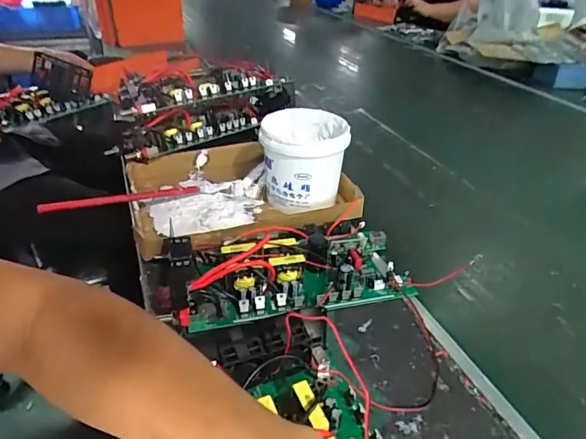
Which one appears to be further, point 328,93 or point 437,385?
point 328,93

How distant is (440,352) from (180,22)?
4.927 ft

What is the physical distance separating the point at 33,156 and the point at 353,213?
81.8 centimetres

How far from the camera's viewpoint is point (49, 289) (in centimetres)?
30.4

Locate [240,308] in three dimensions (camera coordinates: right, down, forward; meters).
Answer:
(-0.055, 0.093, 0.456)

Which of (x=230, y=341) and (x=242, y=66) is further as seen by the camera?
(x=242, y=66)

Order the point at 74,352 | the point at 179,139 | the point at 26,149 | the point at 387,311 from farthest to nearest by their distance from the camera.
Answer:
1. the point at 26,149
2. the point at 179,139
3. the point at 387,311
4. the point at 74,352

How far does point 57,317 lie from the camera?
0.952ft

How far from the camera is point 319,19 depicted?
1789 mm

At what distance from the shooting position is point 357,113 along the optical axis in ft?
3.35

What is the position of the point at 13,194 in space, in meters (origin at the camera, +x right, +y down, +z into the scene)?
(-0.592, -0.052, 0.917)

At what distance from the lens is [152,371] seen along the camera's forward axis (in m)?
0.28

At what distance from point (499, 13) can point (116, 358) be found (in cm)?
158.2

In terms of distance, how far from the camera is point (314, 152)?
1.843 feet

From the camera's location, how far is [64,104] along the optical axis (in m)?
0.91

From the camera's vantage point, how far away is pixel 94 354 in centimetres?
29.0

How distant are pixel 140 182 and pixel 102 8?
1.04m

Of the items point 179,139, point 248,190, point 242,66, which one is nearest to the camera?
point 248,190

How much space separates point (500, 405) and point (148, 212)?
0.50 metres

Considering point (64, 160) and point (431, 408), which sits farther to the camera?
point (64, 160)

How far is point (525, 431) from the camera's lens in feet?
1.22

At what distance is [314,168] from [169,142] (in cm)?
27.9

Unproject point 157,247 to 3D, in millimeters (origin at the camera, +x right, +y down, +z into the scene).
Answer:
(-171, 36, 547)
